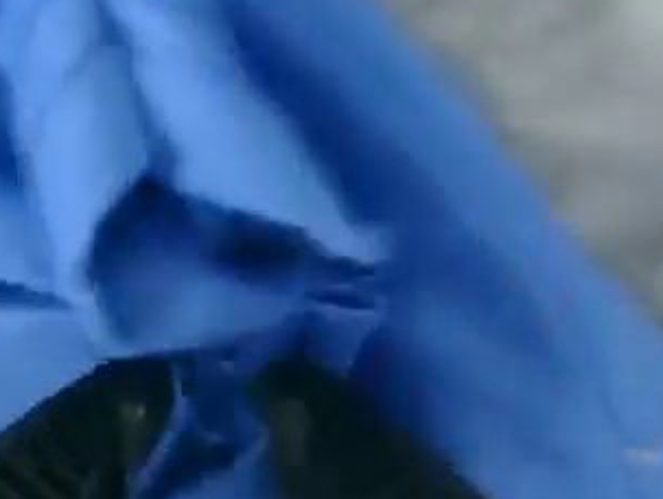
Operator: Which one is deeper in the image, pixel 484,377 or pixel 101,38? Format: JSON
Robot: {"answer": "pixel 484,377"}
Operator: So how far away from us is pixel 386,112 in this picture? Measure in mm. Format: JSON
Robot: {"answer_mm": 119}
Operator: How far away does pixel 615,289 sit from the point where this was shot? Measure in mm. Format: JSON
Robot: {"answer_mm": 132}
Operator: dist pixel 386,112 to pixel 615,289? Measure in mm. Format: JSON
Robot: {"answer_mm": 39}
